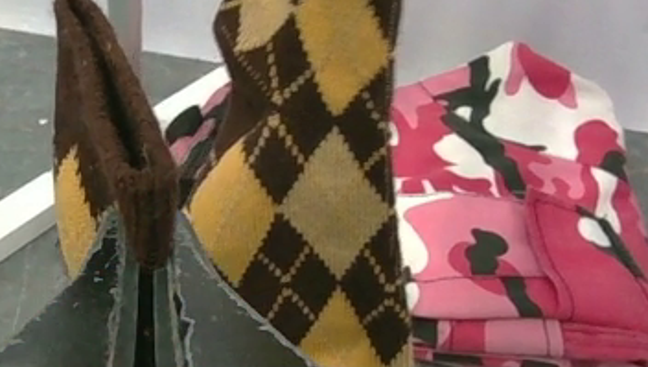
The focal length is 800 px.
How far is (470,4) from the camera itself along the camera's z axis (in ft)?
2.289

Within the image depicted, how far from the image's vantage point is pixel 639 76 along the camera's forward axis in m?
0.707

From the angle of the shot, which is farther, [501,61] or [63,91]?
[501,61]

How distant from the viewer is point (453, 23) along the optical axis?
0.709m

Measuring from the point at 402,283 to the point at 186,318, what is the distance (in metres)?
0.192

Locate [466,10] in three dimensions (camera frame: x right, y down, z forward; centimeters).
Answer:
(11.6, -14.7, 70.1)

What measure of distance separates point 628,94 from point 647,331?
0.308m

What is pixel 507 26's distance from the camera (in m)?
0.703

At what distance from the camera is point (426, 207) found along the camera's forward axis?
20.56 inches

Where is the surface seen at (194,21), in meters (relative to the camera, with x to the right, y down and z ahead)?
(-0.125, -0.156, 0.752)

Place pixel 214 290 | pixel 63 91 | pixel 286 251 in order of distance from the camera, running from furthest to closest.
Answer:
1. pixel 286 251
2. pixel 63 91
3. pixel 214 290

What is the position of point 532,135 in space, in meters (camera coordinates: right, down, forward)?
(0.144, -0.035, 0.607)

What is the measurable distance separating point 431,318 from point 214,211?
0.212 metres

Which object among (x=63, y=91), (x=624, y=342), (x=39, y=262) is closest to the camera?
(x=63, y=91)

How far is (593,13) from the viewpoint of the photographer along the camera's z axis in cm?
68.6

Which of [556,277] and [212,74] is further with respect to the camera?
[212,74]

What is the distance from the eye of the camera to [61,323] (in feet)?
0.287

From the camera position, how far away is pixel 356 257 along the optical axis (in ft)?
0.903

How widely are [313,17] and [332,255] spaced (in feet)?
0.277

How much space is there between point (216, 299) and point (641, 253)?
1.542ft

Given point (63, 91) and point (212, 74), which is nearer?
point (63, 91)

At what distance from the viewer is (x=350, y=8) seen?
0.221 metres

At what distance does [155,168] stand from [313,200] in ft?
0.511
